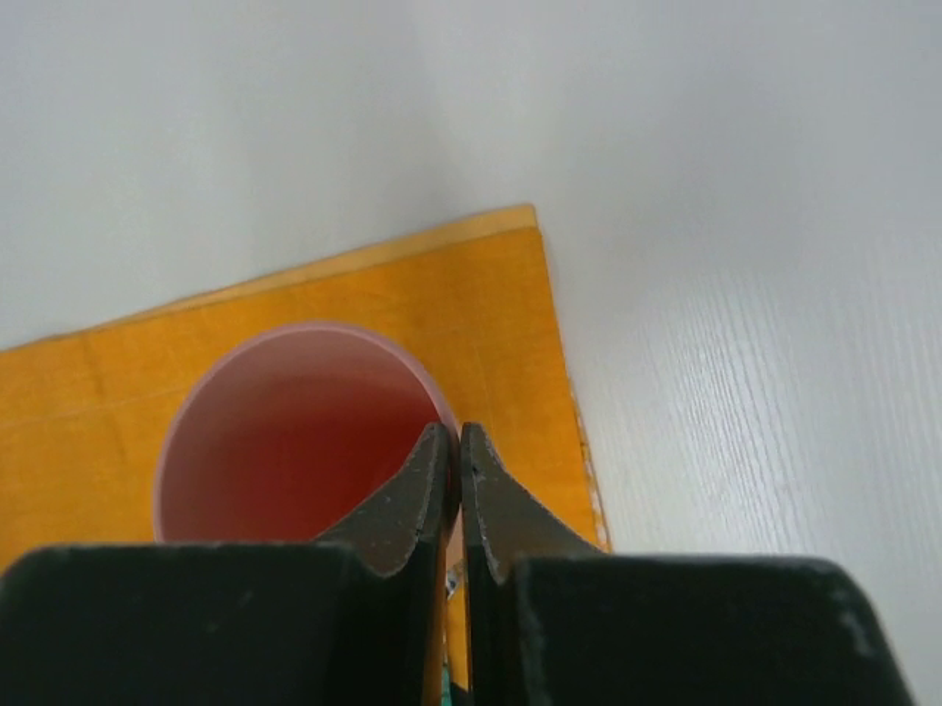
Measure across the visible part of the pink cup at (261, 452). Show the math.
True span ≈ 8.2 cm
Endpoints: (154, 532), (401, 349)
Span in pixels = √((401 − 154)² + (532 − 349)²) = 307 px
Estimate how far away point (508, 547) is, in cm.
7.6
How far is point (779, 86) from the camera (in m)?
0.283
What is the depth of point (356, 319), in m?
0.334
